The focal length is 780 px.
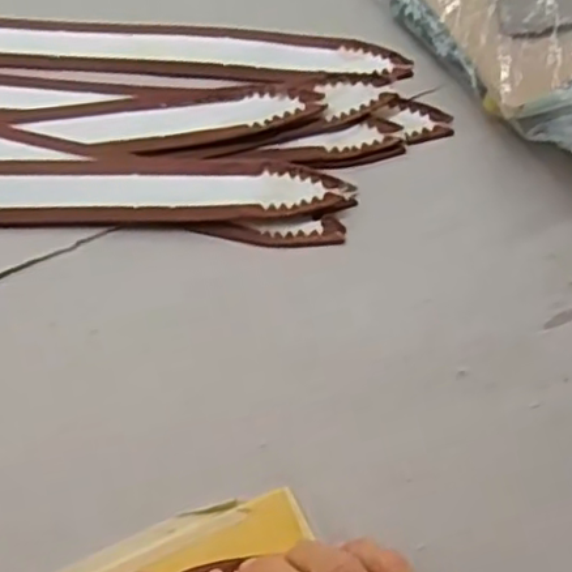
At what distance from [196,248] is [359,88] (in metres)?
0.137

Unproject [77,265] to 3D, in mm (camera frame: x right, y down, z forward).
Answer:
(-109, -9, 422)

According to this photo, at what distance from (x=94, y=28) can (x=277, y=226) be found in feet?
0.623

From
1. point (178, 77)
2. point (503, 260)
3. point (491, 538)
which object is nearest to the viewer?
point (491, 538)

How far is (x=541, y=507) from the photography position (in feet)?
1.127

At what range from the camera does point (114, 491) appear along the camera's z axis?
0.356 meters

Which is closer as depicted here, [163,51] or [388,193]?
[388,193]

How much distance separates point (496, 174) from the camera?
0.454m

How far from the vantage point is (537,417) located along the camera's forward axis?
36.7 cm

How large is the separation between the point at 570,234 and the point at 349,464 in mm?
184

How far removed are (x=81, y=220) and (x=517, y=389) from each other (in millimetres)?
246

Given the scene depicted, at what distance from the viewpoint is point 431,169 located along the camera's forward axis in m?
0.454

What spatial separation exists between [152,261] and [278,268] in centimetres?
6.7

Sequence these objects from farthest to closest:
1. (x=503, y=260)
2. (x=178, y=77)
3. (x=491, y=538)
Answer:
(x=178, y=77) > (x=503, y=260) > (x=491, y=538)

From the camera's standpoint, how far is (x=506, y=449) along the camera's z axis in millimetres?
358

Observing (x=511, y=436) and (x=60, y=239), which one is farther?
(x=60, y=239)

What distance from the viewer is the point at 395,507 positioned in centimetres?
34.4

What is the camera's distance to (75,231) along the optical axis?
1.416 feet

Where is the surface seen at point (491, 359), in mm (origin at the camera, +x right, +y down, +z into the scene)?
(103, 37, 385)

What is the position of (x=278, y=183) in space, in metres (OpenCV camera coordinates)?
(-0.003, -0.054, 0.431)

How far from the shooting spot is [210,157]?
44.6 centimetres
